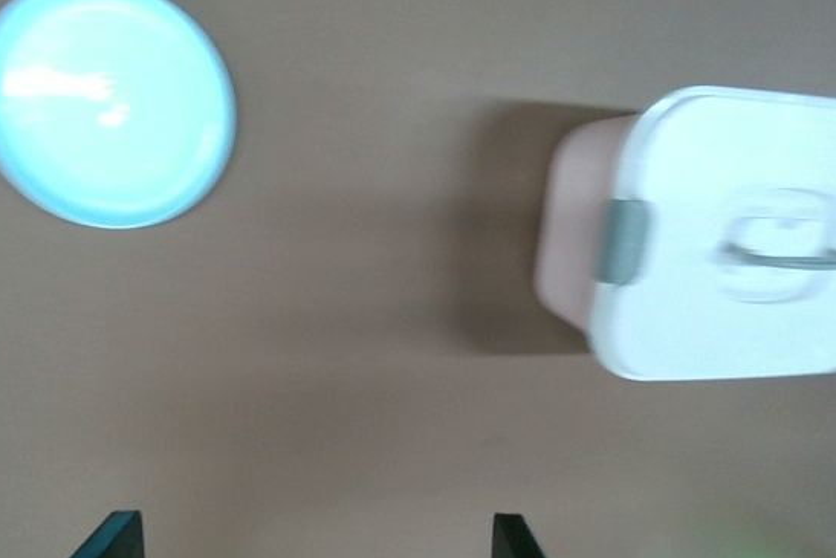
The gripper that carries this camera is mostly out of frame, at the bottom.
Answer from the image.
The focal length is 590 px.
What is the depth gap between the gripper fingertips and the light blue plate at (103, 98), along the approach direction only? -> Approx. 32.3 cm.
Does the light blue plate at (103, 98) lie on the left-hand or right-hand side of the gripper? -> Easy: left.
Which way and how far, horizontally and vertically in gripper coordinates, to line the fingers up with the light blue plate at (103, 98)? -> The gripper should go 19.0 cm to the left and 21.3 cm up.
